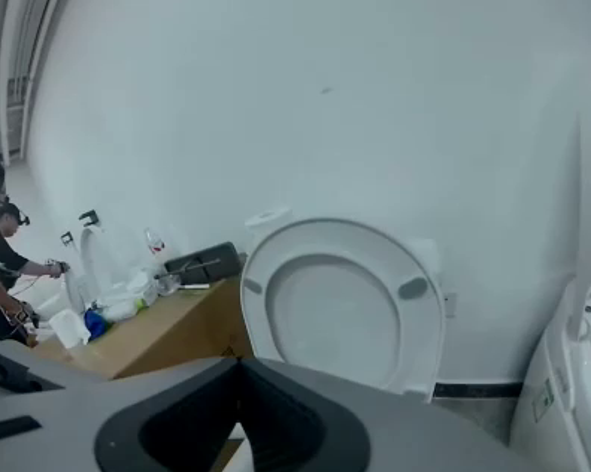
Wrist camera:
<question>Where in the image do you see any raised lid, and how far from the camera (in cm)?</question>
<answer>column 344, row 303, 36.3 cm</answer>
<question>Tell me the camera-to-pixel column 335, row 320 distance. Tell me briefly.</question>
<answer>The depth is 37.7 cm.</answer>
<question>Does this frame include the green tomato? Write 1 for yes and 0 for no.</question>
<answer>0</answer>
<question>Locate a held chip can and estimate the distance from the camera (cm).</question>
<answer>I can't tell, because I don't see any held chip can.</answer>
